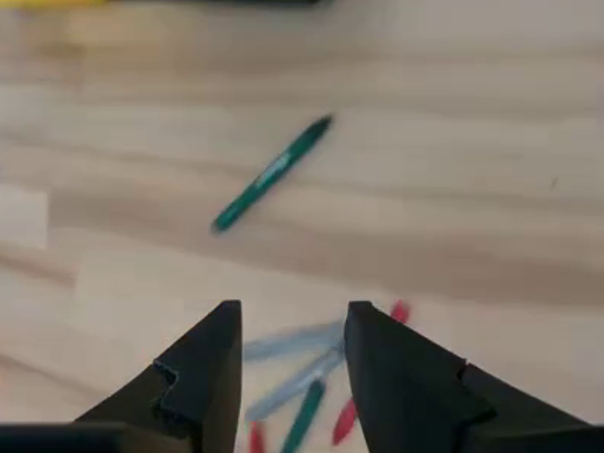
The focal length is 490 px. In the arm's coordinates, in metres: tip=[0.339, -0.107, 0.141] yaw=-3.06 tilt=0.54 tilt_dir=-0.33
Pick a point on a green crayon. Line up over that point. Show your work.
Green crayon: pixel (275, 175)
Where the gripper would land: (421, 236)
Gap right in the image ≈ -0.075 m
Gap up in the image ≈ 0.027 m
Image right, in the arm's axes = (cos(yaw), sin(yaw)) = (cos(-3.06), sin(-3.06)) = (-0.997, -0.082)
Image up, in the arm's axes = (-sin(yaw), cos(yaw)) = (0.082, -0.997)
Move = gap right * image right + gap up * image up = -0.075 * (-0.997, -0.082) + 0.027 * (0.082, -0.997) = (0.077, -0.021) m
Goal = tip + move = (0.339, -0.107) + (0.077, -0.021) = (0.416, -0.128) m
Length of the move = sqrt(0.077^2 + (-0.021)^2) = 0.080 m
Already lined up (within 0.02 m)? 0.080 >= 0.02, so no
